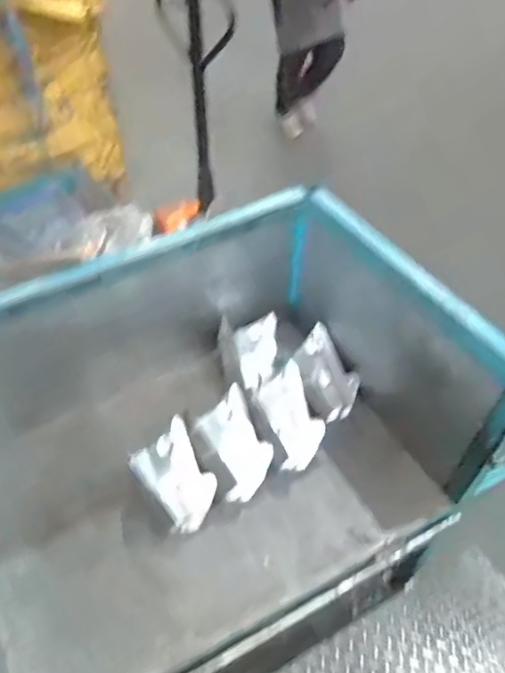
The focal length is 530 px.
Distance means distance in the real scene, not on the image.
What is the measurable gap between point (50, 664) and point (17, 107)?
2337mm

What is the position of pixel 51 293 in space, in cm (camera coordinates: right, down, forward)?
(-42.9, -8.8, 111.1)

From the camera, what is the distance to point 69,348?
1.144 m

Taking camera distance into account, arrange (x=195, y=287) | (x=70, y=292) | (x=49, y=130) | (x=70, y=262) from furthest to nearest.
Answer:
(x=49, y=130), (x=70, y=262), (x=195, y=287), (x=70, y=292)

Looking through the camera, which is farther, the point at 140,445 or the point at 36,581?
the point at 140,445

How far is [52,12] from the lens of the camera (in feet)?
7.460

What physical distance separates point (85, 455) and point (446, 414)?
0.754 meters

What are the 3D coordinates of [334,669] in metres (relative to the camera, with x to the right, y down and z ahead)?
(0.187, 0.765, 1.156)

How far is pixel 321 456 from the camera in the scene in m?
1.159

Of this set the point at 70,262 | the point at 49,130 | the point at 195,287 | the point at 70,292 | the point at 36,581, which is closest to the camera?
the point at 36,581

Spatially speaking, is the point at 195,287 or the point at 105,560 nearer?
the point at 105,560

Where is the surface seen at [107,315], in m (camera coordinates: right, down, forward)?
(-0.329, -0.043, 1.181)

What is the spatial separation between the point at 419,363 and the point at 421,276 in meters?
0.179

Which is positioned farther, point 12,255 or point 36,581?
point 12,255

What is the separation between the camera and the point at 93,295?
3.799ft

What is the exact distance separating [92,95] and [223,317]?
1.823 metres

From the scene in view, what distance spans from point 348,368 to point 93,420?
602 mm

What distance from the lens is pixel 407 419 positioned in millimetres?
1178

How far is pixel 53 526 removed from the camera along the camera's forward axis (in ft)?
3.392

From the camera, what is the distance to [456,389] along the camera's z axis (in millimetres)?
998

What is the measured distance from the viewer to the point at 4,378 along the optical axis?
1058 mm

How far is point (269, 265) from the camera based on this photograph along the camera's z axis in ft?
4.184

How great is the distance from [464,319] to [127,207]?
5.807 ft
